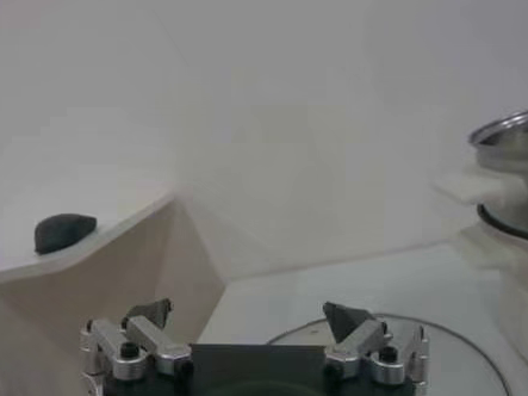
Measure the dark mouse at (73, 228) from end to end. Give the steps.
Physical size ≈ 8.5 cm
Opposite edges: (35, 238), (95, 223)
Size in pixels = √((95 − 35)² + (238 − 223)²) = 62 px
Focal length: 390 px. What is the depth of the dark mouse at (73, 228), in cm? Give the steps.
Distance = focal length × physical size ÷ size in pixels = 390 × 8.5 ÷ 62 = 53.5 cm
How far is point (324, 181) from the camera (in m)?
0.70
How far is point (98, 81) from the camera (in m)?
0.76
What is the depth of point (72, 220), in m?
0.56
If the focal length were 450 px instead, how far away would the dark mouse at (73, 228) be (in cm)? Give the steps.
Distance = focal length × physical size ÷ size in pixels = 450 × 8.5 ÷ 62 = 61.7 cm
